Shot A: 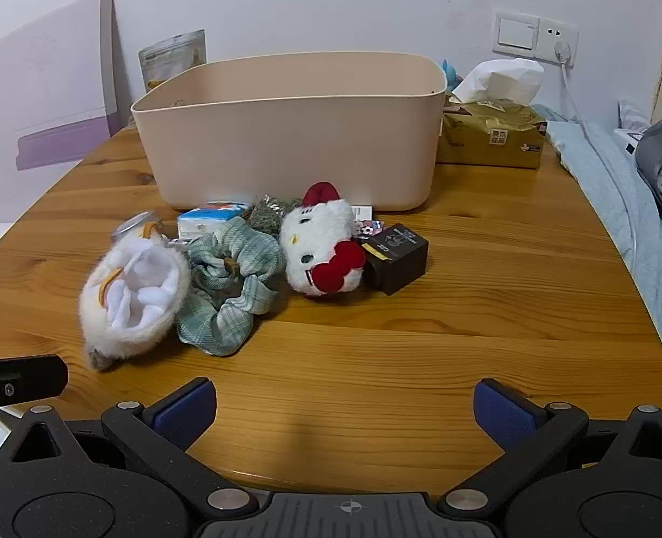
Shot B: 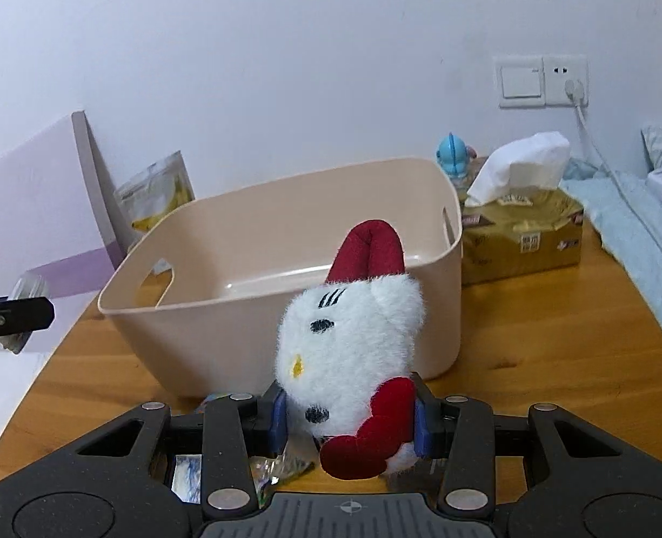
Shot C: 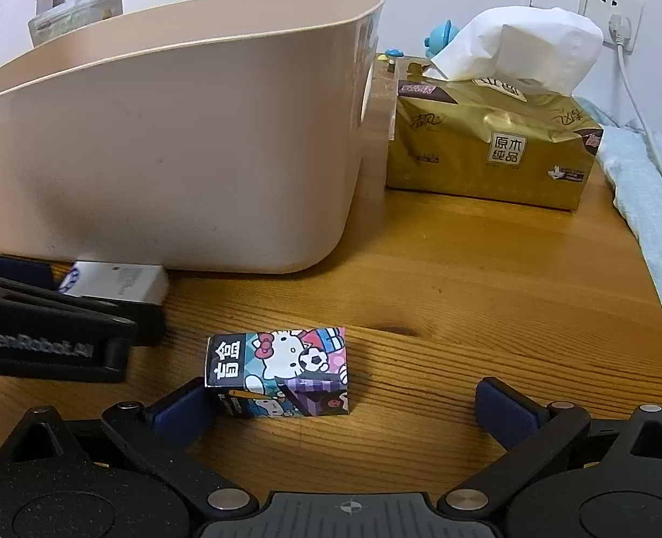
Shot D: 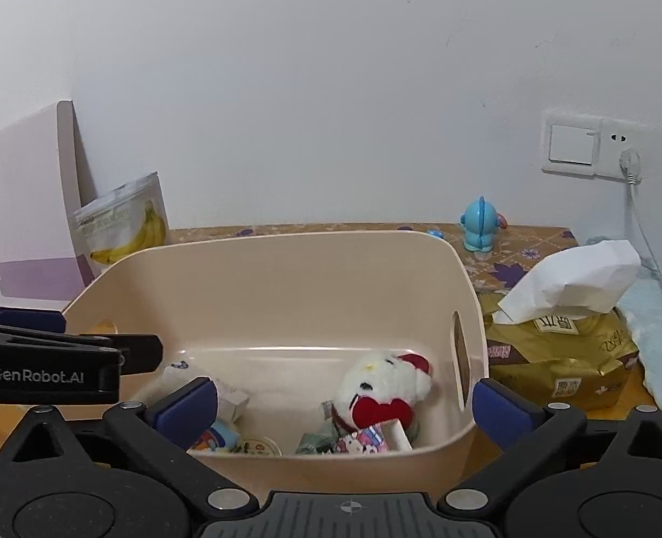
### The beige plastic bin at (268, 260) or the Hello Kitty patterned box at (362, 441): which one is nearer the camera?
the Hello Kitty patterned box

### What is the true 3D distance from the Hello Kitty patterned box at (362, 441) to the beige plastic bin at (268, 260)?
around 17.2 centimeters

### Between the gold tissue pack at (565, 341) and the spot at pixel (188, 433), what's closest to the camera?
the spot at pixel (188, 433)

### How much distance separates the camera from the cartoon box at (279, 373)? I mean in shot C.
around 12.3 centimeters

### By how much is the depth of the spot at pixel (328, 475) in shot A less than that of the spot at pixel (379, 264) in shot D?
12.6 centimeters

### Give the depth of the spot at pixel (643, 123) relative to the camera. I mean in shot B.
around 54.9 centimeters

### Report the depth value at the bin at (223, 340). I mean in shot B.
around 26.9 centimeters

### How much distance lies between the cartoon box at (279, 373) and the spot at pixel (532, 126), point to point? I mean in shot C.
around 19.1 centimeters

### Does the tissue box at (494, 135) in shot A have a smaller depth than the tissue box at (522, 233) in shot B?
no

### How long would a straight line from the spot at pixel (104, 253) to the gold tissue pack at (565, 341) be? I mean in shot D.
around 48.8 centimeters

